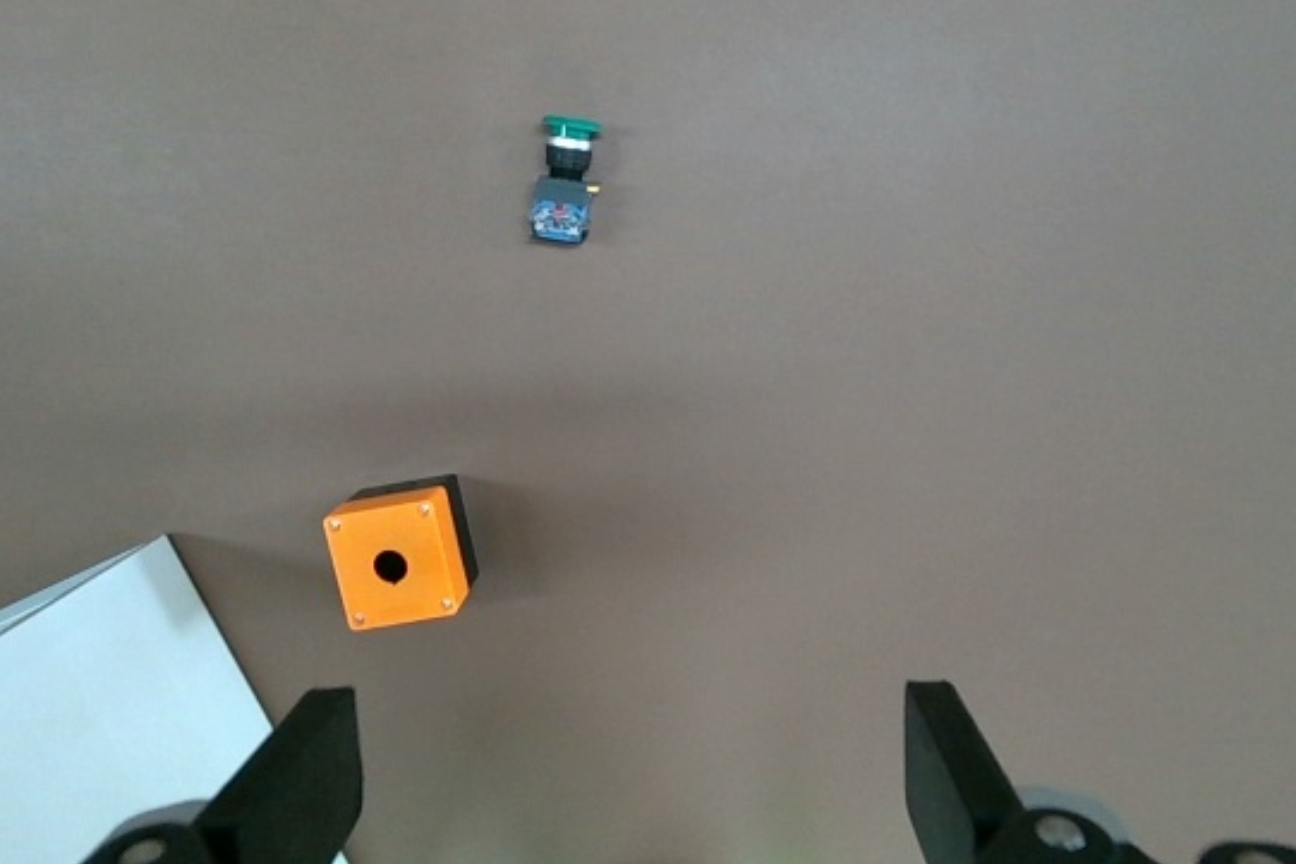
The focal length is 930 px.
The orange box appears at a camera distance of 0.583 m.
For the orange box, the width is 0.084 m.
